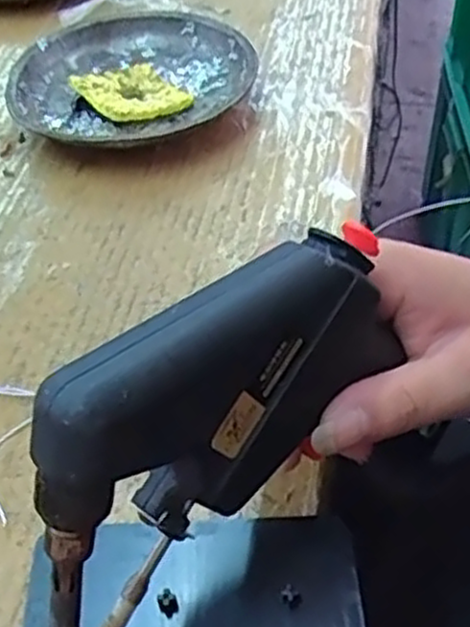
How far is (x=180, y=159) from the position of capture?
0.444 metres

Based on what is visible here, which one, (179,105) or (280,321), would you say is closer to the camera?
(280,321)

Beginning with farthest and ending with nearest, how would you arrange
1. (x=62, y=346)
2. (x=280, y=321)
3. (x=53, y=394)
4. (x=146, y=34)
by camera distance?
(x=146, y=34) > (x=62, y=346) > (x=280, y=321) > (x=53, y=394)

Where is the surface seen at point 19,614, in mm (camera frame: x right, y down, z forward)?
(-74, 103, 253)

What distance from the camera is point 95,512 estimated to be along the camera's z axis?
18.4 cm

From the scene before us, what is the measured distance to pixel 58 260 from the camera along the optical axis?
38.7 cm

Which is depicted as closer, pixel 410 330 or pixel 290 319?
pixel 290 319

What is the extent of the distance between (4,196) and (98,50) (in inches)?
5.81

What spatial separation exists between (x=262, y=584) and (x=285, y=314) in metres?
0.107

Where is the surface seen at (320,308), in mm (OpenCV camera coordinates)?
(24, -1, 218)

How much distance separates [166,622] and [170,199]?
0.769ft

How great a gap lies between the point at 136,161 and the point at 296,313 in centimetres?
25.7

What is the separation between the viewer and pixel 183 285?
370mm

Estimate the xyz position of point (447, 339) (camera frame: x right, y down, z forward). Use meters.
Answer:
(0.071, 0.009, 0.259)

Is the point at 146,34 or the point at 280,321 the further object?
the point at 146,34

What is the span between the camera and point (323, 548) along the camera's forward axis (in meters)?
0.265

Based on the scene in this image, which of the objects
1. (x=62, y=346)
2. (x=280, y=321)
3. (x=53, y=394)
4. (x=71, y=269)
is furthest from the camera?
(x=71, y=269)

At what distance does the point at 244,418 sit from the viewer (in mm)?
210

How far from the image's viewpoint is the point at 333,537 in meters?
0.267

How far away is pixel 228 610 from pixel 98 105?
1.015 ft

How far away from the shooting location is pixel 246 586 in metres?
0.261

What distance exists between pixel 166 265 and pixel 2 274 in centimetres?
8.3

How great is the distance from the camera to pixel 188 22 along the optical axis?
0.512 m
